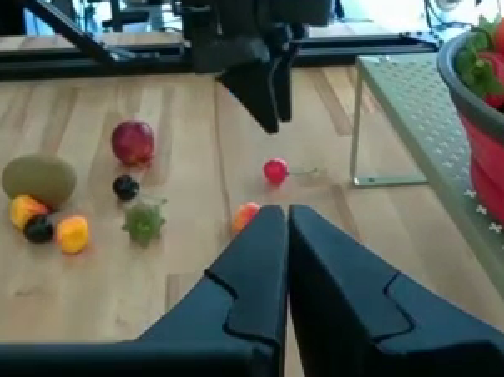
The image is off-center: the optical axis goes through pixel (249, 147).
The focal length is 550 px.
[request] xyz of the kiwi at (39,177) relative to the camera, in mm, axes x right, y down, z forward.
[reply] (-196, 31, 511)
